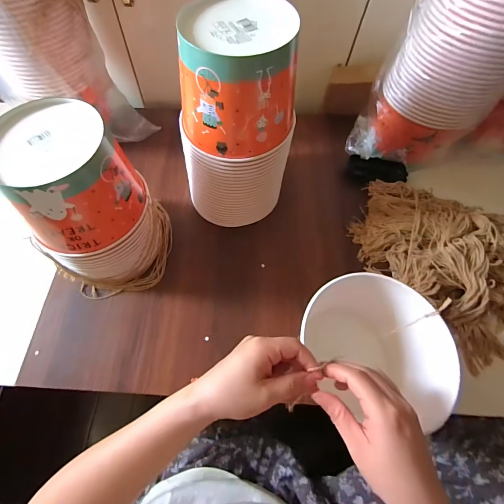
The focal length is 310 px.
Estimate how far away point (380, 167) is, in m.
0.58
